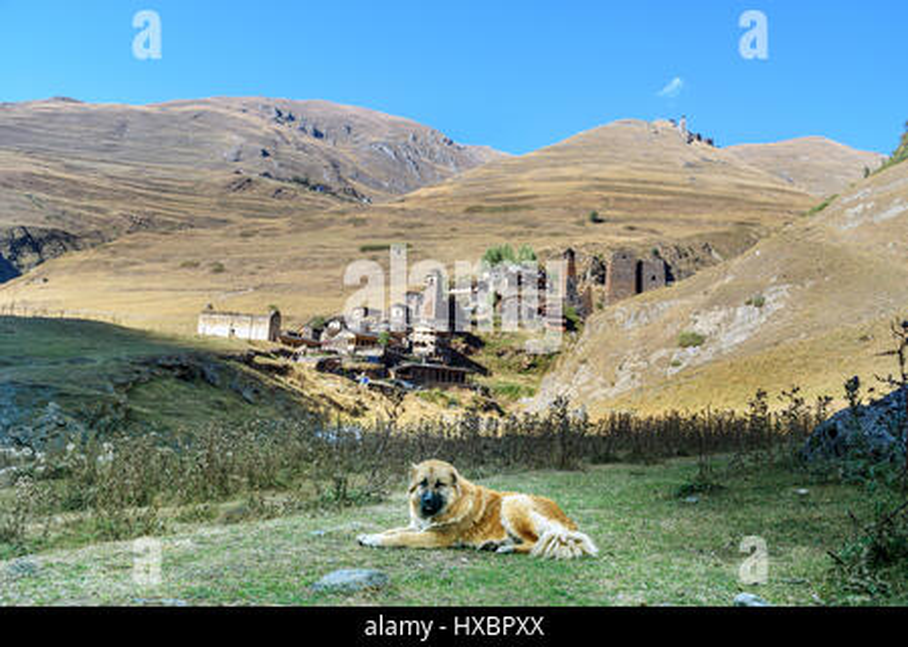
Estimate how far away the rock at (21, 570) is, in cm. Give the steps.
Endpoints: (3, 571), (39, 564)
Actual span ≈ 28.4 cm
Apparent span = √((39 − 3)² + (571 − 564)²) = 37 px
Focal length ≈ 700 px
Distance from the camera = focal length × actual span / apparent span = 700 × 28.4 / 37 = 537.3 cm
